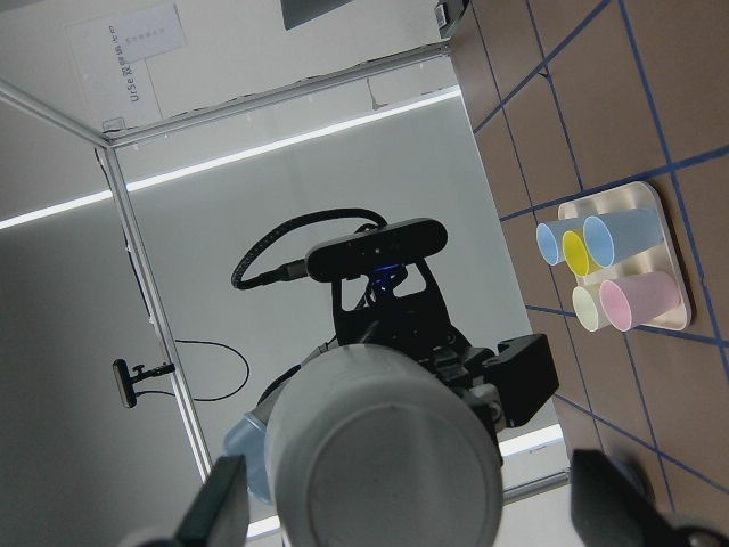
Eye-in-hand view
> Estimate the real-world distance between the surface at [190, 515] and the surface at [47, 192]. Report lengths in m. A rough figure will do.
approx. 2.6 m
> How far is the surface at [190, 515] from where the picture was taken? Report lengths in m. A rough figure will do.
approx. 0.1 m
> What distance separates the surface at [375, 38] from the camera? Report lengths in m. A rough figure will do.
approx. 2.4 m
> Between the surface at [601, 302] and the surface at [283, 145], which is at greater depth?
the surface at [283, 145]
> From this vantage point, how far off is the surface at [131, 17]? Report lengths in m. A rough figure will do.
approx. 2.4 m
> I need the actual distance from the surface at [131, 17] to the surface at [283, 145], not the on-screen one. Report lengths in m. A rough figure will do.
approx. 0.9 m
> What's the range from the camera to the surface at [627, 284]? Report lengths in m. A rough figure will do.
approx. 0.8 m
